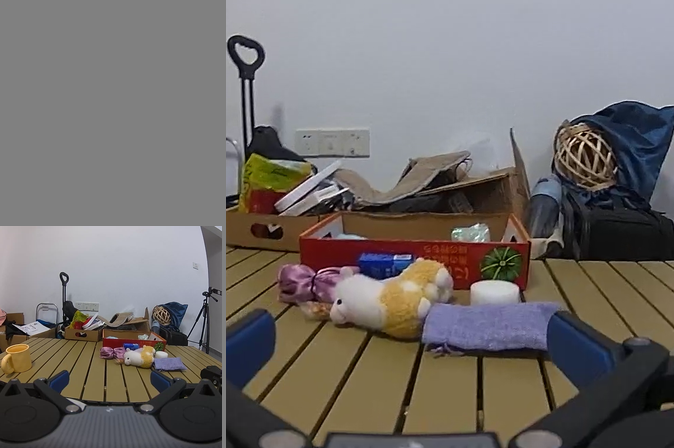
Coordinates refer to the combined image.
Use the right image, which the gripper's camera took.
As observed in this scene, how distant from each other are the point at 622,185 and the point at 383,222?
2.131 ft

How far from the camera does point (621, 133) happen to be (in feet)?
3.54

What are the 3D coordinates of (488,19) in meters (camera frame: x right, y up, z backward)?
(0.128, 0.622, -1.237)

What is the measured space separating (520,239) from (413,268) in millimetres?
229

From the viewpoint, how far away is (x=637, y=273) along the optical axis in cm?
68.0

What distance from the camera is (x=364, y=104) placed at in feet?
4.31

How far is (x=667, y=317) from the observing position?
0.50 meters

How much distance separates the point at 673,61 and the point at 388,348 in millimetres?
1277

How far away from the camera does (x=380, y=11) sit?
4.125 feet

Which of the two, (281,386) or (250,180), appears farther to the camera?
(250,180)

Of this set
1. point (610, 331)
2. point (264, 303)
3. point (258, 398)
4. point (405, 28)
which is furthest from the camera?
point (405, 28)

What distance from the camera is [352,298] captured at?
0.46 meters

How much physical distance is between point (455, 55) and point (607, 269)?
852 millimetres

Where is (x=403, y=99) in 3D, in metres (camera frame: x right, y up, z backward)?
(-0.139, 0.384, -1.302)

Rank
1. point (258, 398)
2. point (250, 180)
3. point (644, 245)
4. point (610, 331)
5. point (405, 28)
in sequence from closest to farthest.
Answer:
point (258, 398)
point (610, 331)
point (250, 180)
point (644, 245)
point (405, 28)

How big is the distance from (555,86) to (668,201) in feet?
1.68

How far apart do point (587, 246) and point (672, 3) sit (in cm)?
99.0

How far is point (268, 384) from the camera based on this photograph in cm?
33.4

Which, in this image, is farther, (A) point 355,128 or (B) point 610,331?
(A) point 355,128

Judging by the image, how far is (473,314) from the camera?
0.43 metres

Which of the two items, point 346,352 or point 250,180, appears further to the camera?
point 250,180

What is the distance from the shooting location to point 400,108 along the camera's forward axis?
1.31 meters

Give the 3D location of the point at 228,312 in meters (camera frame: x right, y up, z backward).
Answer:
(-0.270, -0.111, -0.483)
